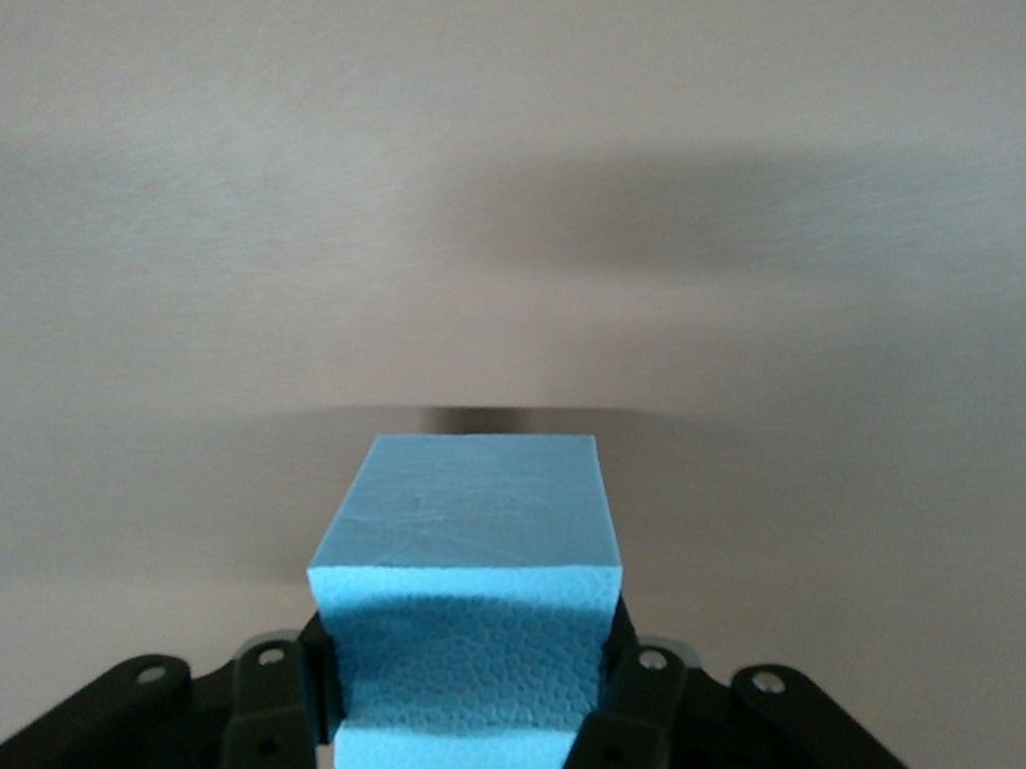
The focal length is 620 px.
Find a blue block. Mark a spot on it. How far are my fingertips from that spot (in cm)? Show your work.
Where the fingertips would meet: pixel (479, 626), depth ≈ 16.4 cm
Blue block: pixel (465, 569), depth ≈ 12.0 cm
Forward = object depth − fingertip depth = 12.0 − 16.4 = -4.4 cm
Right of the fingertips ≈ 0.0 cm
Down from the fingertips ≈ -2.8 cm
Total distance = √(forward² + right² + down²) = √((-4.4)² + 0.0² + (-2.8)²) = 5.2 cm
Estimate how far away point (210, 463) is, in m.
0.201
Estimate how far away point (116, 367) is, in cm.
19.3
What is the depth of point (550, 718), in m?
0.133
